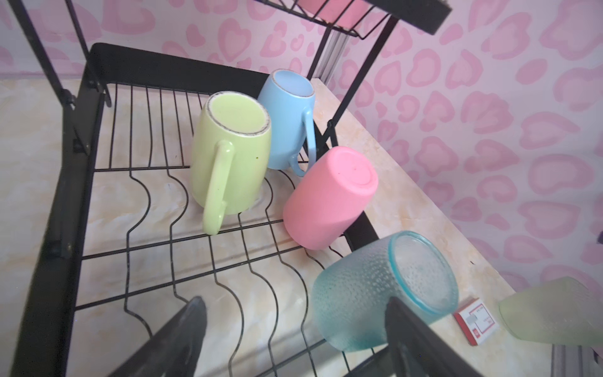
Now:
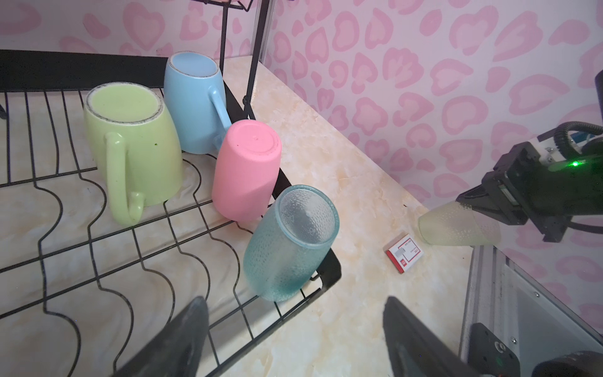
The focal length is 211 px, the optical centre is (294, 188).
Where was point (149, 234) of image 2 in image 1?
[218, 243]
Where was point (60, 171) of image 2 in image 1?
[152, 164]
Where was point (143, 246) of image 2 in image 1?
[214, 255]
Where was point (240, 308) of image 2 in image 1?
[307, 350]
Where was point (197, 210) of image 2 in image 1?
[267, 228]
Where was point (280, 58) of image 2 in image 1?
[345, 85]
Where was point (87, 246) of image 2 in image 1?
[168, 246]
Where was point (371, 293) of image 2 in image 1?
hidden
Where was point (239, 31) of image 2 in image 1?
[311, 54]
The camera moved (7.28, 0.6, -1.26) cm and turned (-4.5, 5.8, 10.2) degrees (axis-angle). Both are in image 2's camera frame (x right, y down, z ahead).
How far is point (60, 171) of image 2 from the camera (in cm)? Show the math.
Same point in image 1: (152, 164)
Lens distortion: small
With the camera's turn undone = (152, 164) rotated by (4.5, -5.8, -10.2) degrees = (114, 174)
Parallax in x = 114 - 60 = 54 px
Pixels from centre = 114 - 294 = -180 px
Depth = (focal length × move right - pixels from centre × move ahead) / parallax = (211 × 7.28 - (-180) × (-1.26)) / 54 = (1536.08 - 226.8) / 54 = 1309.28 / 54 = 24.2 cm
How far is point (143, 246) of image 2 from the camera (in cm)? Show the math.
Same point in image 1: (214, 255)
Lens distortion: small
With the camera's turn undone = (214, 255) rotated by (4.5, -5.8, -10.2) degrees = (203, 255)
Parallax in x = 203 - 143 = 60 px
Pixels from centre = 203 - 294 = -91 px
Depth = (focal length × move right - pixels from centre × move ahead) / parallax = (211 × 7.28 - (-91) × (-1.26)) / 60 = (1536.08 - 114.66) / 60 = 1421.42 / 60 = 23.7 cm
